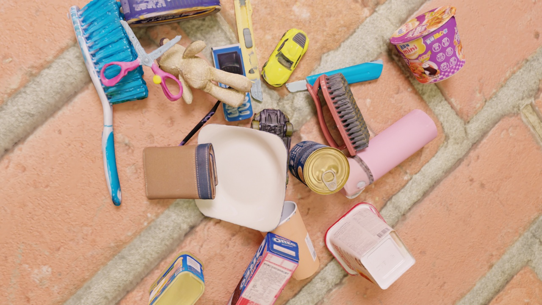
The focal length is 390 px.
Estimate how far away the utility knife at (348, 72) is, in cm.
68.7
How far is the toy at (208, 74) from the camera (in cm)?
60.0
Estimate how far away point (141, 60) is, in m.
0.554
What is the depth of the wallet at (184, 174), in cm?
62.4
